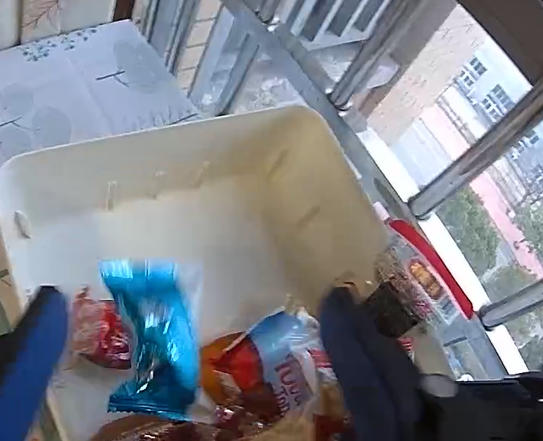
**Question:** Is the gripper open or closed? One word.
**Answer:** Open

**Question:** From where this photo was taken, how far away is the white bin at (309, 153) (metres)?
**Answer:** 0.366

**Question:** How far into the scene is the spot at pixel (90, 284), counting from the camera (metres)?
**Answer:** 0.305

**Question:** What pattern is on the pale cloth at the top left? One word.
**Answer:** Floral

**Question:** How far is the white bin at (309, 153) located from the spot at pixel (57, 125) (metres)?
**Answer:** 0.216

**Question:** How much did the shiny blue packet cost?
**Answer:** The photo doesn't show the blue packet's price, so I can't tell.

